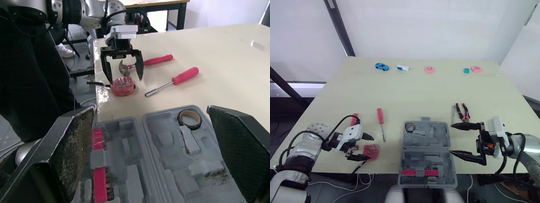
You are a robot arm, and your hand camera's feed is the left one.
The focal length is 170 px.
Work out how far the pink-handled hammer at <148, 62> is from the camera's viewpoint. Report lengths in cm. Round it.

I'd estimate 49 cm.

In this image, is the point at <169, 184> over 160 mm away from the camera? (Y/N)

Y

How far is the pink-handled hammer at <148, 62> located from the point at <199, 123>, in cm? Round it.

Close to 26 cm.

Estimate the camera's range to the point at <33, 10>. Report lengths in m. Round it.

It's 0.30 m away.

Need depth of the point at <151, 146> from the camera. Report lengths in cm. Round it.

I'd say 27 cm.

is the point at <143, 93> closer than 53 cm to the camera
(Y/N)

Y

